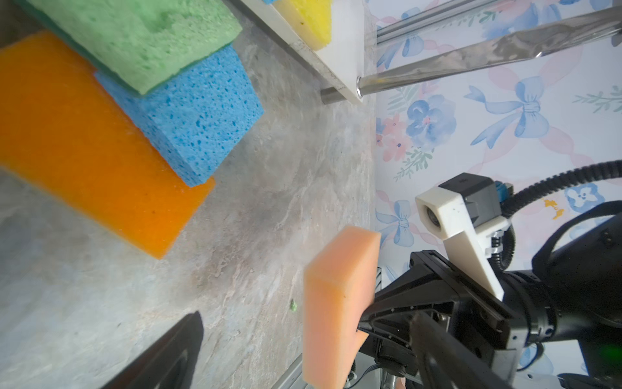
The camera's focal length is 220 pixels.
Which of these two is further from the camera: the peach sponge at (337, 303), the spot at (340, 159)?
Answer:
The spot at (340, 159)
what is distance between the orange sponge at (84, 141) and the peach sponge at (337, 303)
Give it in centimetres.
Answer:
16.3 centimetres
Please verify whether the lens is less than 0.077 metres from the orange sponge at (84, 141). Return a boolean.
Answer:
False
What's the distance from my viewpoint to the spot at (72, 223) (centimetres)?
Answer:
12.8 centimetres
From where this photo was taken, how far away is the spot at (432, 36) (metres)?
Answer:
0.662 metres
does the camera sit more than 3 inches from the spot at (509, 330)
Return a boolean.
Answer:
True
